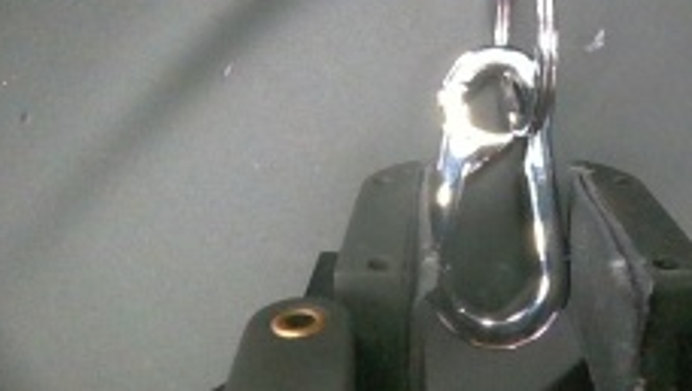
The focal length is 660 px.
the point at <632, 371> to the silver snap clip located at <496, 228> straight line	1.1 in
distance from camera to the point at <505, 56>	3.5 in
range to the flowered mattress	not in this picture
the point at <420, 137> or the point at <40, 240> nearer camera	the point at <420, 137>
